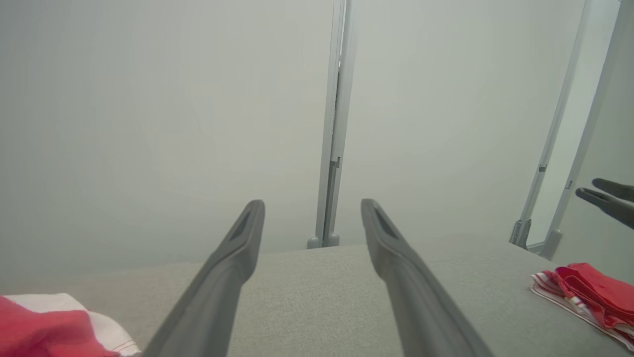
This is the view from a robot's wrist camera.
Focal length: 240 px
Q: Depth to point (132, 74), please.
A: The depth is 19.4 in.
Q: What is the distance between point (348, 184) and point (400, 303), measured point to point?
A: 27.8 in or so.
Q: distance camera point (187, 58)
A: 20.5 in or so.
Q: Which would the camera see as farther away: point (580, 279) or point (400, 303)?
A: Point (580, 279) is the more distant one.
Q: What distance separates point (352, 54) from the camera?
A: 25.7 in from the camera.
Q: How far back from the lens is point (356, 110)?
A: The camera is 27.7 in from point (356, 110).
Q: How far off is point (348, 184) from whoever took this picture?
A: I'd estimate 30.2 in.
